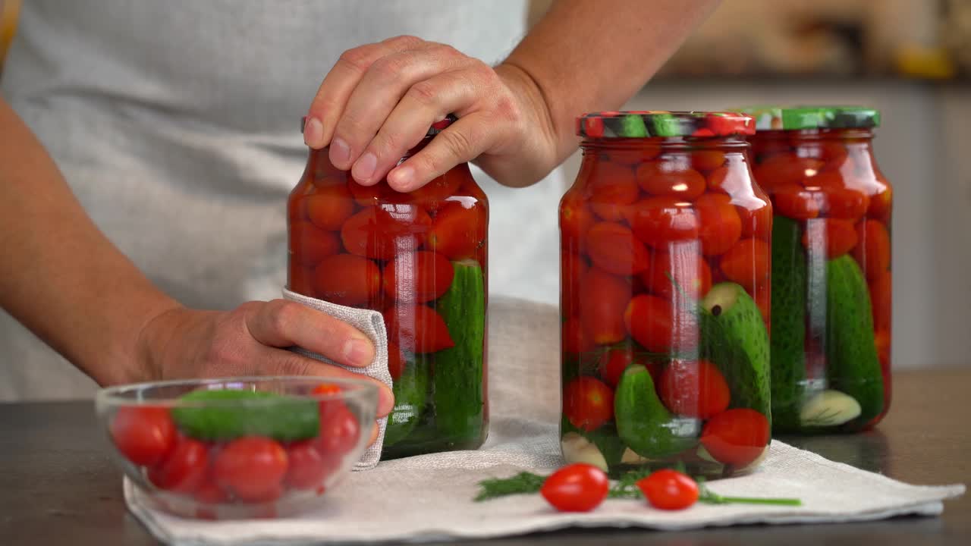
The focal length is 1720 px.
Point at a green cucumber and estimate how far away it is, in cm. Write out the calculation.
Pixel: (787, 324)
Edge pixels: (787, 218), (789, 431)
Span in the image = √((789 − 787)² + (431 − 218)²) = 213 px
True span ≈ 11.6 cm
Distance from the camera = focal length × true span ÷ span in the image = 1720 × 11.6 ÷ 213 = 93.7 cm
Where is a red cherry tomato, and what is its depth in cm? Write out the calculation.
Pixel: (385, 230)
Edge pixels: (340, 239), (430, 221)
Span in the image = √((430 − 340)² + (239 − 221)²) = 92 px
True span ≈ 4.6 cm
Distance from the camera = focal length × true span ÷ span in the image = 1720 × 4.6 ÷ 92 = 86.0 cm
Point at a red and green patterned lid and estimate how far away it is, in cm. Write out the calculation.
Pixel: (662, 123)
Edge pixels: (576, 125), (753, 123)
Span in the image = √((753 − 576)² + (125 − 123)²) = 177 px
True span ≈ 8.3 cm
Distance from the camera = focal length × true span ÷ span in the image = 1720 × 8.3 ÷ 177 = 80.7 cm
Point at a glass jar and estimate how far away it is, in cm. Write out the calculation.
Pixel: (664, 296)
Edge pixels: (664, 111), (667, 465)
Span in the image = √((667 − 664)² + (465 − 111)²) = 354 px
True span ≈ 16.7 cm
Distance from the camera = focal length × true span ÷ span in the image = 1720 × 16.7 ÷ 354 = 81.1 cm
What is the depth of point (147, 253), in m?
1.255
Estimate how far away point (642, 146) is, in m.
0.816
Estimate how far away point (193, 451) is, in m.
0.720
